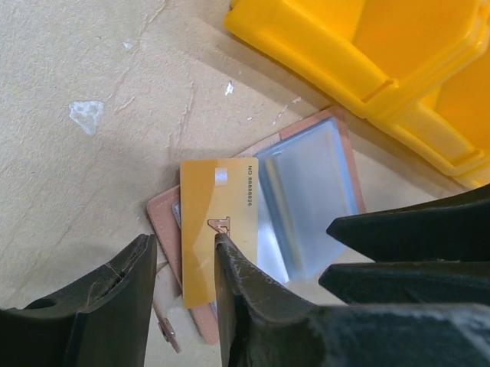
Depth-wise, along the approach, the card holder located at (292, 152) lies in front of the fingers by 81 mm.
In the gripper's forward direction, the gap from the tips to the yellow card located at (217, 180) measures 50 mm.
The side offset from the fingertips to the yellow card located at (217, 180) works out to 17 mm right.
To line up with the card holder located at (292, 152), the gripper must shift right.
